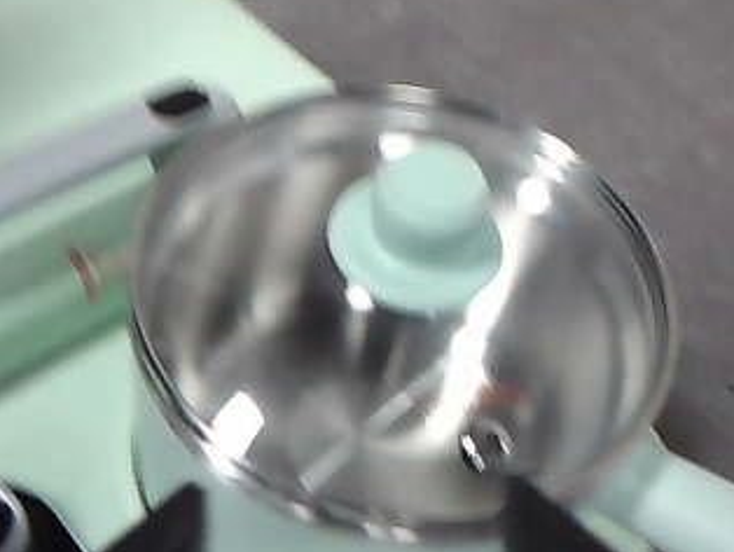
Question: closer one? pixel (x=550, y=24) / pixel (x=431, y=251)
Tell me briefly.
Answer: pixel (x=431, y=251)

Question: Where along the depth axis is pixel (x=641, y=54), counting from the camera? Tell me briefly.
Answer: The depth is 0.629 metres.

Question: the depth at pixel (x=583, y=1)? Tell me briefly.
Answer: I'd say 0.655 metres.

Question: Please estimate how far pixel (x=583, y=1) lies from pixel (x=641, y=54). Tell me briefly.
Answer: About 0.055 metres, straight-line.

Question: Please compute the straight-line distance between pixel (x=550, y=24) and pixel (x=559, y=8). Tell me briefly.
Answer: They're about 0.019 metres apart.

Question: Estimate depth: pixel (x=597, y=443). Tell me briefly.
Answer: 0.283 metres or so.

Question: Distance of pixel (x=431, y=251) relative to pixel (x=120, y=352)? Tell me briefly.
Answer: Roughly 0.151 metres in a straight line.

